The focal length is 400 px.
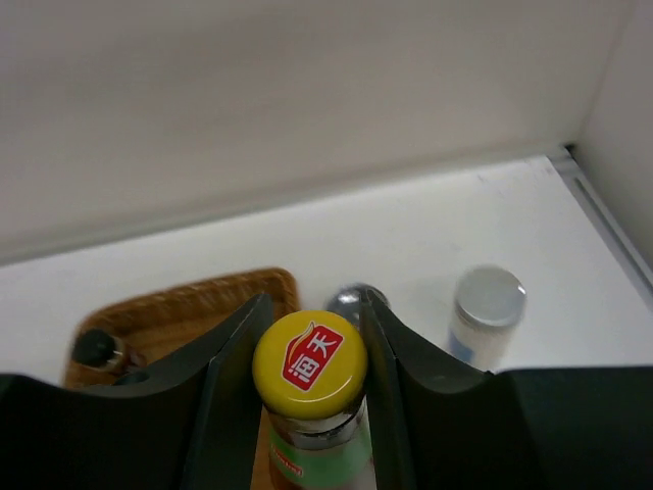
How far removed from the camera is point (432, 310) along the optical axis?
0.507m

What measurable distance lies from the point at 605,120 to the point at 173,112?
605 mm

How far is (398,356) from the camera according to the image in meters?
0.084

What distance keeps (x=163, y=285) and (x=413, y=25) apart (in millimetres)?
493

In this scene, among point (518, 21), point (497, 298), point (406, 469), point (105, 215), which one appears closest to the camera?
point (406, 469)

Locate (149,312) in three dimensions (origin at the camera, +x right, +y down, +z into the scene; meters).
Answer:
(-0.237, 0.085, 0.529)

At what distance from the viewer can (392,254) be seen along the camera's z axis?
56.7 cm

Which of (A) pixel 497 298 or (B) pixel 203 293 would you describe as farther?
(B) pixel 203 293

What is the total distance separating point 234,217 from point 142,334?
0.745ft

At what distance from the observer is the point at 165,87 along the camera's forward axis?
50.2 centimetres

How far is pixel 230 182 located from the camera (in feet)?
2.110

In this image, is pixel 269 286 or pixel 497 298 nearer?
pixel 497 298

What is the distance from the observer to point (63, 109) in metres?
0.512

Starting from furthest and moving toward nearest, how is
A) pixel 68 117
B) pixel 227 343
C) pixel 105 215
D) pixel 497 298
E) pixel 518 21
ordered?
pixel 105 215 → pixel 68 117 → pixel 518 21 → pixel 497 298 → pixel 227 343

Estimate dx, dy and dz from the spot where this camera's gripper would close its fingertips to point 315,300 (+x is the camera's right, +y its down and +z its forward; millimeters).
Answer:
(-12, 51, 396)

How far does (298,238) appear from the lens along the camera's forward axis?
0.614 meters

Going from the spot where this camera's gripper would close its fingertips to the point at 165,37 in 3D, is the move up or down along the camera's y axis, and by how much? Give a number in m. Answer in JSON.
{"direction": "up", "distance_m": 0.261}

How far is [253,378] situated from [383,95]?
50.9cm

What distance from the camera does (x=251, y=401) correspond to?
0.343ft

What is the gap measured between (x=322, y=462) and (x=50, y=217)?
719 millimetres

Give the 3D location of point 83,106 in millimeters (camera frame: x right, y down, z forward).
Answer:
(-315, -182, 510)

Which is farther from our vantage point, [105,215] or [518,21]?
[105,215]

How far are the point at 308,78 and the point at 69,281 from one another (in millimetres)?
497

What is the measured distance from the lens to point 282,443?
0.406 ft

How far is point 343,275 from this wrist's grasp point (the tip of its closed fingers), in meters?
0.413

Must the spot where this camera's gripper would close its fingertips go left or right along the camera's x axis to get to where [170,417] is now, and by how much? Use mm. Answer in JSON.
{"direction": "left", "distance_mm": 16}

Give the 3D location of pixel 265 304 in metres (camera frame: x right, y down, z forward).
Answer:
(-0.020, 0.018, 0.131)
